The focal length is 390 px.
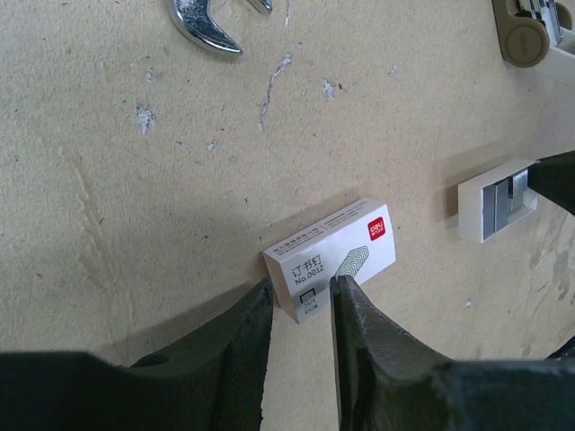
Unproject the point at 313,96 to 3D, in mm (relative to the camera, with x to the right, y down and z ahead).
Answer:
(10, -47, 153)

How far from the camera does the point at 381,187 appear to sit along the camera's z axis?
17.9 cm

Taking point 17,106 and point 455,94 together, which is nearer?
point 17,106

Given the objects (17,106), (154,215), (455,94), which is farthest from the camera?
(455,94)

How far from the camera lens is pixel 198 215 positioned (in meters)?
0.140

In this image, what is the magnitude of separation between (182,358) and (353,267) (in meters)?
0.094

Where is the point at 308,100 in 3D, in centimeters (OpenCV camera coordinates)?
(0.9, -4.5, 15.3)

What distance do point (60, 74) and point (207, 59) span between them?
4.2 centimetres

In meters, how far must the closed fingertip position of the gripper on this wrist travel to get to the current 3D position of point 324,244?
0.016

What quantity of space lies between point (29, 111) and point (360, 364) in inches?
4.29

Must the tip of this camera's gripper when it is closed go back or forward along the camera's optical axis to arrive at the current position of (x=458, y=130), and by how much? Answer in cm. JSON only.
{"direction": "forward", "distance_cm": 5.1}

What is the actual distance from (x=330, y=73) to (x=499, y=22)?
115 millimetres

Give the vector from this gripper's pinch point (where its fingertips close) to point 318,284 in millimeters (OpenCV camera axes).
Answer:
(4, 1, 3)

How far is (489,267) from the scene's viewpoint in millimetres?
238

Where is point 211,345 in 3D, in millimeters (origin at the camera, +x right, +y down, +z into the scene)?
(-16, 28, 86)

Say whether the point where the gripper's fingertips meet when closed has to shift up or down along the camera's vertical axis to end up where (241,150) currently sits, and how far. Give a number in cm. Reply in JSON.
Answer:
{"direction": "up", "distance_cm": 5.0}

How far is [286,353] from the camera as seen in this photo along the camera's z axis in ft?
0.560

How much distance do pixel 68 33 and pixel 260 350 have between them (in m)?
0.102

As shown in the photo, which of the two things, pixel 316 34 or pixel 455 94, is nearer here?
pixel 316 34

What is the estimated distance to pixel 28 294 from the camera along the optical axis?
120 mm

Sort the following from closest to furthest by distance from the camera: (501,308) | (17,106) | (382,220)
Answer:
(17,106)
(382,220)
(501,308)

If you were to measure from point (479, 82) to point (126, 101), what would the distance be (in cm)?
17.5

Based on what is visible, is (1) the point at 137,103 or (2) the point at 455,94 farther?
(2) the point at 455,94

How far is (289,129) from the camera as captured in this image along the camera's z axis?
151 millimetres

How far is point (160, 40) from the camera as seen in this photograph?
4.89 inches

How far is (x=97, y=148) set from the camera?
122mm

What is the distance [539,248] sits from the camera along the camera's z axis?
0.267 metres
